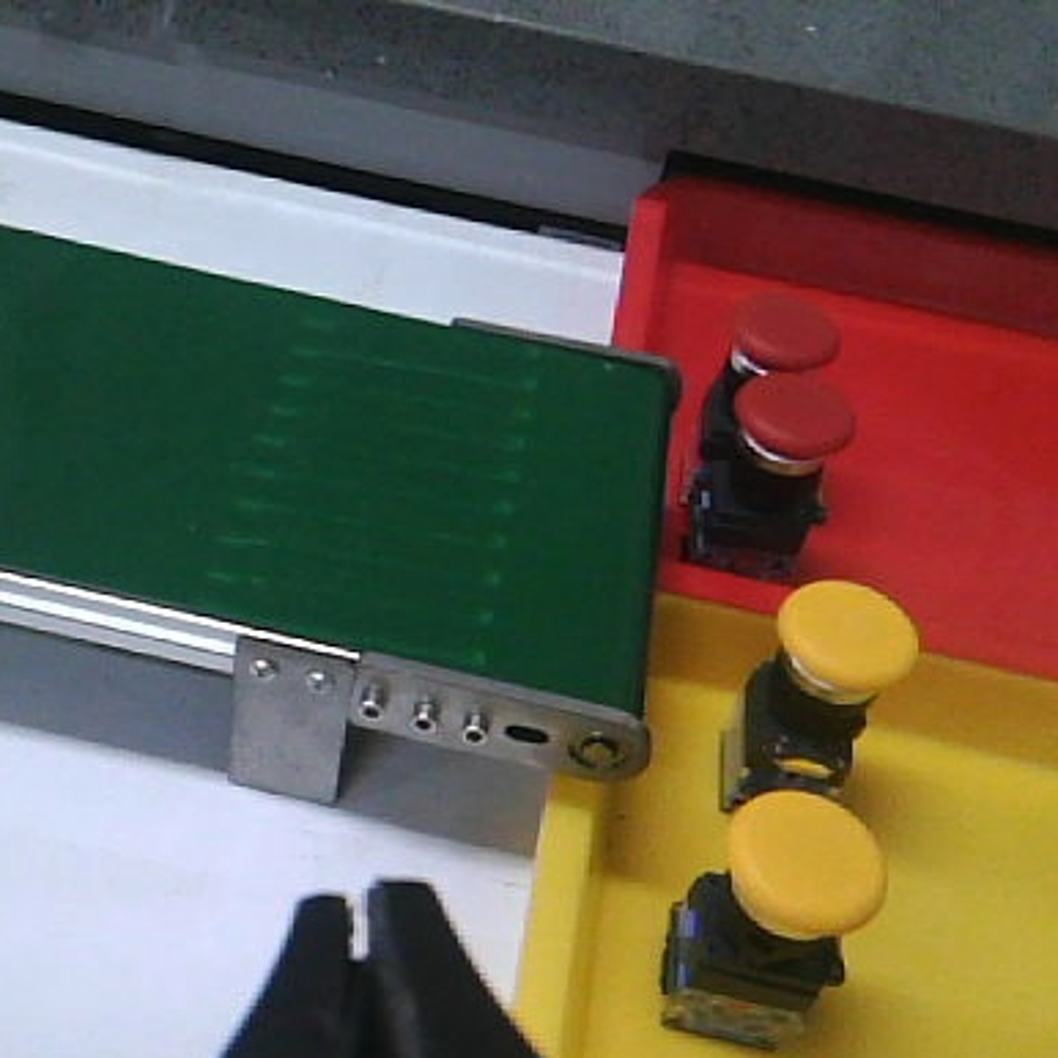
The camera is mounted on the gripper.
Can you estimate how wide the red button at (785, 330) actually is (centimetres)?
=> About 3.5 cm across.
